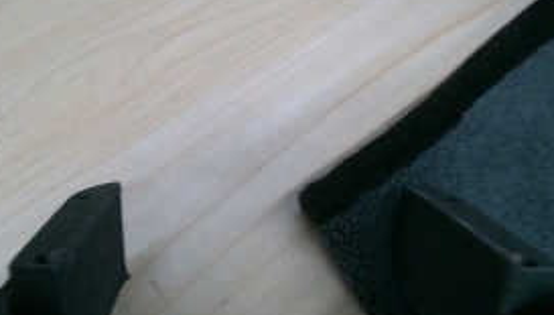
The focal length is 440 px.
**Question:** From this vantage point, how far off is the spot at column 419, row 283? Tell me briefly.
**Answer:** The distance between the lens and the spot at column 419, row 283 is 4 in.

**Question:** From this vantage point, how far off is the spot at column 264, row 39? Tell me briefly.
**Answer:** The distance between the lens and the spot at column 264, row 39 is 6 in.

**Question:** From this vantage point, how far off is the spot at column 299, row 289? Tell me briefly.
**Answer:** The distance between the lens and the spot at column 299, row 289 is 4 in.

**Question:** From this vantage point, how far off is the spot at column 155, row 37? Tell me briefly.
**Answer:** The distance between the lens and the spot at column 155, row 37 is 6 in.

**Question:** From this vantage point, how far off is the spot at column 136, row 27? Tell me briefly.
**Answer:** The distance between the lens and the spot at column 136, row 27 is 6 in.

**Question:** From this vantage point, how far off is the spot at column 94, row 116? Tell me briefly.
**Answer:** The distance between the lens and the spot at column 94, row 116 is 5 in.

